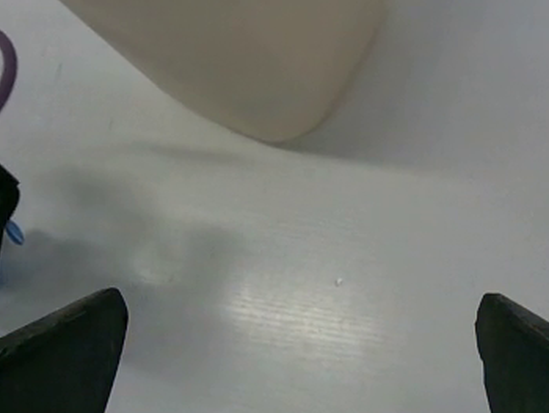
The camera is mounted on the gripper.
Is the bin at x=276, y=13 less than 80 cm out from the lens? (yes/no)
Yes.

What is the distance between the camera and point x=276, y=138, in centimeters?
50.6 cm.

Find the distance between point x=160, y=201 and the camera. Use centimeters.
53.7 cm.

Point x=135, y=74 — depth, in centimeters?
57.5 cm.

